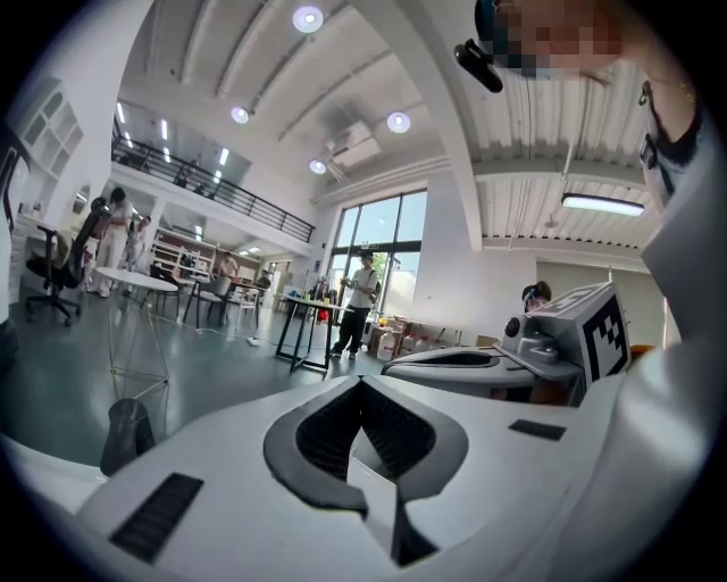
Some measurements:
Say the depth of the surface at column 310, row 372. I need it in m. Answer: 1.707 m.
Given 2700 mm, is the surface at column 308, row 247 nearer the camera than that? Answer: No.
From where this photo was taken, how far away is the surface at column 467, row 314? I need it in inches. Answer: 117.5 in.
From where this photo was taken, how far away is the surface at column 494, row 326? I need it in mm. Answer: 2634 mm.
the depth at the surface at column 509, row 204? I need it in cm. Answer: 187.1 cm.
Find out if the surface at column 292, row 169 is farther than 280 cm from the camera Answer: Yes.
